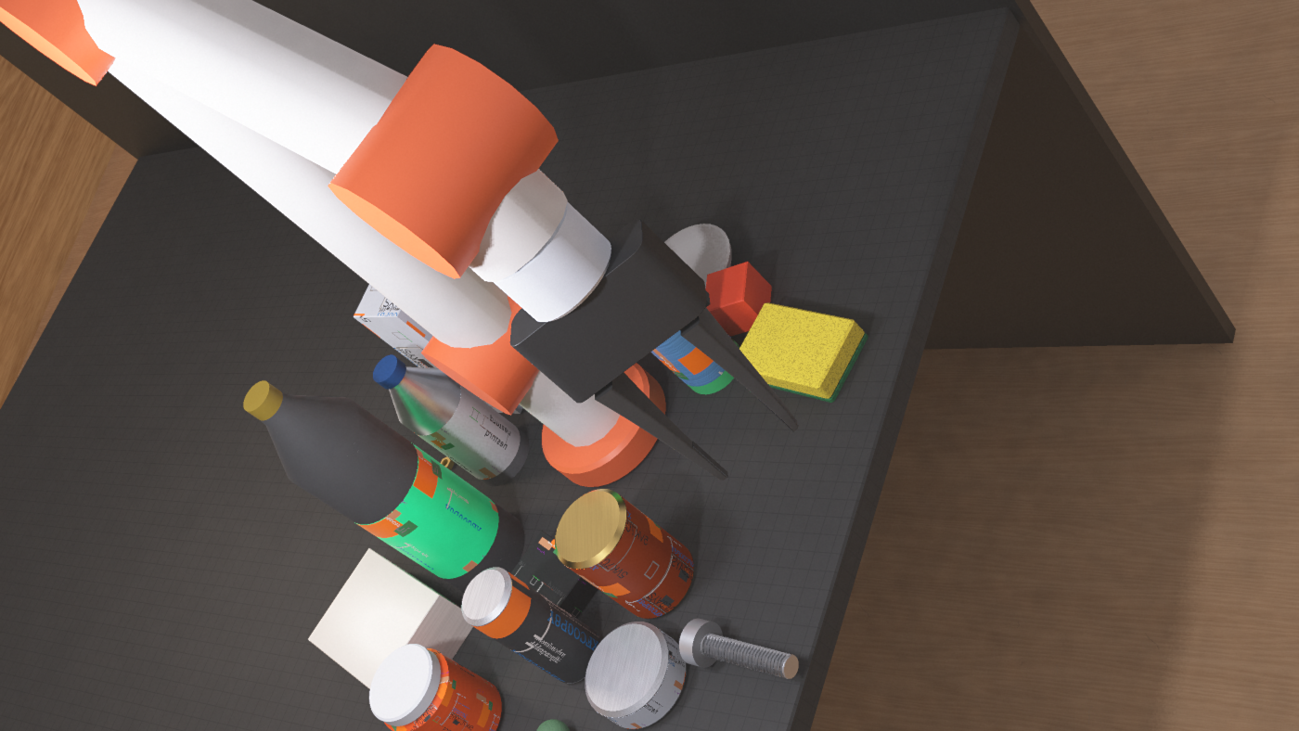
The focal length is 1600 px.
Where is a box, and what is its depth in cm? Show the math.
Pixel: (386, 618)
Edges: (359, 679), (423, 584)
Apparent span = sqrt((423 - 359)^2 + (679 - 584)^2) = 115 px
Actual span ≈ 10.5 cm
Depth = focal length * actual span / apparent span = 1600 * 10.5 / 115 = 146.1 cm
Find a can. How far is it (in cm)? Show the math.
Pixel: (623, 554)
Edges: (566, 510), (682, 598)
Apparent span = sqrt((682 - 566)^2 + (598 - 510)^2) = 146 px
Actual span ≈ 12.6 cm
Depth = focal length * actual span / apparent span = 1600 * 12.6 / 146 = 138.1 cm
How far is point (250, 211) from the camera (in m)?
2.202
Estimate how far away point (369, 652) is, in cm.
148.9
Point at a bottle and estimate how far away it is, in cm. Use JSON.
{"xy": [454, 420], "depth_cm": 152.3}
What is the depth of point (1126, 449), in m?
1.936
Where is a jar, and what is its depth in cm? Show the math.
Pixel: (431, 693)
Edges: (371, 687), (495, 687)
Apparent span = 495 - 371 = 124 px
Actual span ≈ 10.9 cm
Depth = focal length * actual span / apparent span = 1600 * 10.9 / 124 = 140.6 cm
